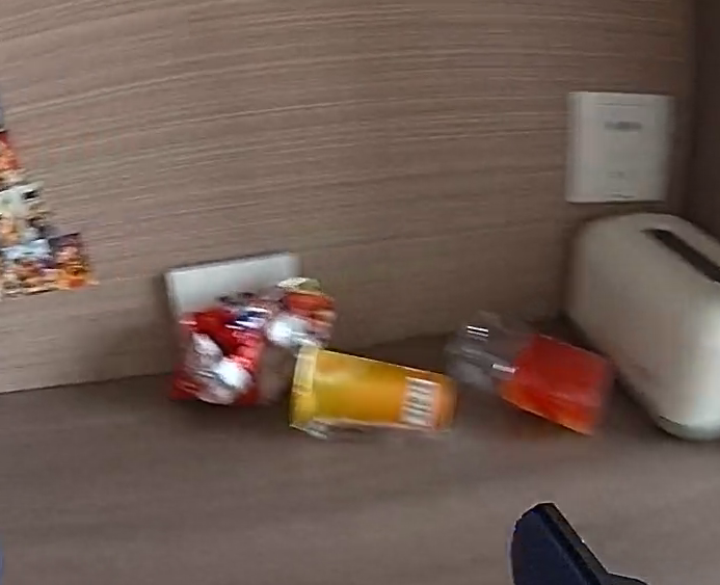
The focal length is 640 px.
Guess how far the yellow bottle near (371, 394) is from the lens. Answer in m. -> roughly 0.376 metres
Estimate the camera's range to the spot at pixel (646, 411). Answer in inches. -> roughly 15.7 inches
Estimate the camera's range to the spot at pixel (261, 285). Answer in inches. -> roughly 17.3 inches
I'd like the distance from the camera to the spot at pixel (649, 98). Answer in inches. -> roughly 17.3 inches
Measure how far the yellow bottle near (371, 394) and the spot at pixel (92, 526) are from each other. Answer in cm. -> roughly 18.1 centimetres
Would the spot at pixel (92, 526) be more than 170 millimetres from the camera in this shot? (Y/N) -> Y
